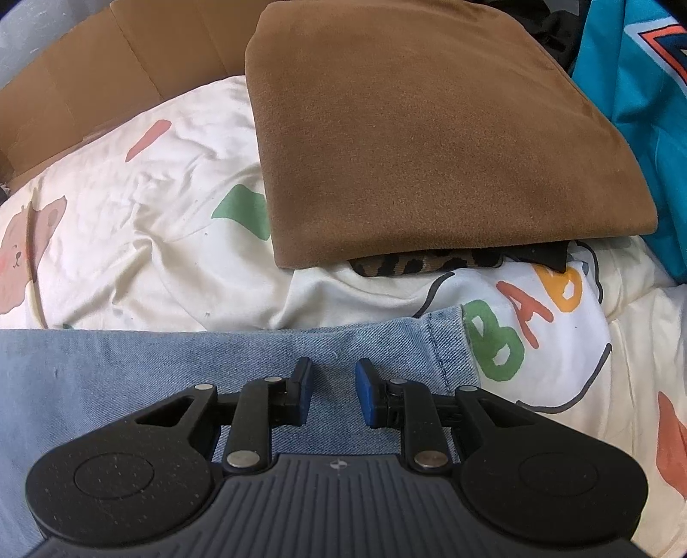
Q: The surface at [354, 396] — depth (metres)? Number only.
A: 0.139
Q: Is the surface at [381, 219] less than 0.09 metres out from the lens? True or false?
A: False.
